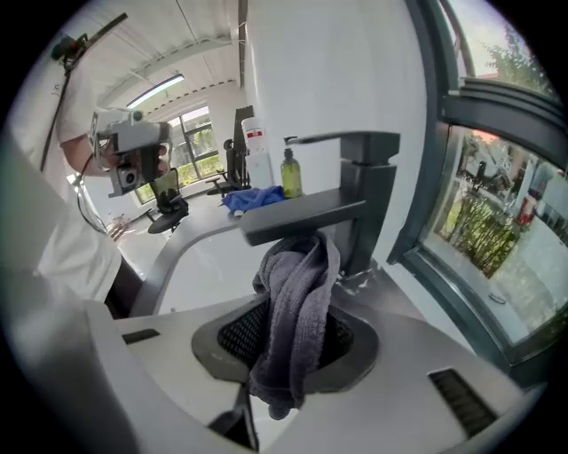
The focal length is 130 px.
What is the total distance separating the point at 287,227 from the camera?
4.35 inches

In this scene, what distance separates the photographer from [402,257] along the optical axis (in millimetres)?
493

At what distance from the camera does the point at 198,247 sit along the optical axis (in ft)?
1.01

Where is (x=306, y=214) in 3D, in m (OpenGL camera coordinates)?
(0.016, 0.012, -0.108)

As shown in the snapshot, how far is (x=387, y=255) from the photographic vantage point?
50.2cm

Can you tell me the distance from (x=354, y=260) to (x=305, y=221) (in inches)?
3.71

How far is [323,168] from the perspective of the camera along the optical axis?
46.1 cm

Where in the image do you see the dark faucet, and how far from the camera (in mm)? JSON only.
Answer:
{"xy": [359, 168], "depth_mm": 97}

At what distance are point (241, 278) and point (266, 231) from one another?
159mm

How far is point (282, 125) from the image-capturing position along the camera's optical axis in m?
0.75

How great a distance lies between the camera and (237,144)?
6.467ft

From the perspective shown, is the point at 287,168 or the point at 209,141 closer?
the point at 287,168

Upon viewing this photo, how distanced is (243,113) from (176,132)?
2.79 m

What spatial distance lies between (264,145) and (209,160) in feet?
9.56

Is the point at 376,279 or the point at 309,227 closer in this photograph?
the point at 309,227

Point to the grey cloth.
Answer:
(298,302)

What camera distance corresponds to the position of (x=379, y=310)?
0.13 meters

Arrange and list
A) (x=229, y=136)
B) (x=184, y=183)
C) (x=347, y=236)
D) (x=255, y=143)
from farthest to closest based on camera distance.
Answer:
(x=184, y=183) > (x=229, y=136) > (x=255, y=143) > (x=347, y=236)

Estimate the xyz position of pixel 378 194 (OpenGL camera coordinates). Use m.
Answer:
(0.083, 0.031, -0.106)
